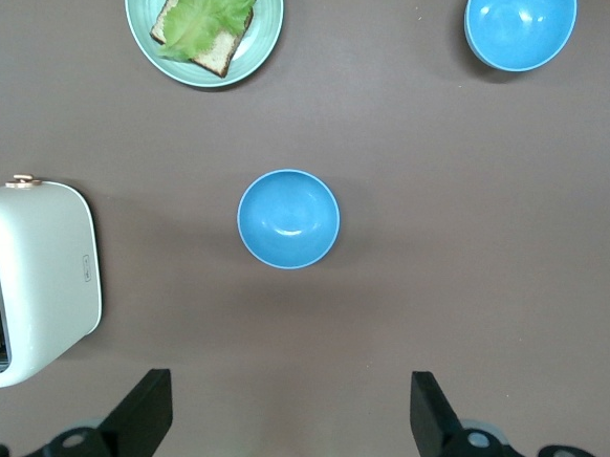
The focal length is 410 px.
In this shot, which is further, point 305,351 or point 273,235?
point 305,351

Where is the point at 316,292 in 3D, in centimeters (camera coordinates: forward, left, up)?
(61.7, -1.7, -9.8)

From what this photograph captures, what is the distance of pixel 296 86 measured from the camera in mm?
555

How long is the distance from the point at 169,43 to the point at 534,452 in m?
0.841

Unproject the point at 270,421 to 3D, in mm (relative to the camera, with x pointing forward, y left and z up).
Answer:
(666, 56, -317)

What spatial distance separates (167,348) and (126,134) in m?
0.329

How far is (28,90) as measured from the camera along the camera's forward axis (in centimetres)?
56.7

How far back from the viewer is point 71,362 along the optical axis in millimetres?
653

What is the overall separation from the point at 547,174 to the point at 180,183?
0.527m

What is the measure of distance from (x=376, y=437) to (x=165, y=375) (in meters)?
0.618

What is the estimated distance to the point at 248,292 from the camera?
2.033 feet

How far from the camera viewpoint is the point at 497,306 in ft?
2.009

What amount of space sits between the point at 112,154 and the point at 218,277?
231 millimetres

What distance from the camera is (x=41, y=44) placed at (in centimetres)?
55.4

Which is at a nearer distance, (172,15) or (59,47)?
(172,15)

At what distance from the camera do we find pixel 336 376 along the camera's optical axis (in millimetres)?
645

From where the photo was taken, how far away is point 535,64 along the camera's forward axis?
1.629ft

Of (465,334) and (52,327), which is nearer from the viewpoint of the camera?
(52,327)

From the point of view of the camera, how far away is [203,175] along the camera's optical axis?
1.916 feet

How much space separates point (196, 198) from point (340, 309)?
270 mm

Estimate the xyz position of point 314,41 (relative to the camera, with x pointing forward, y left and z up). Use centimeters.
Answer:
(54.2, -1.4, 25.1)
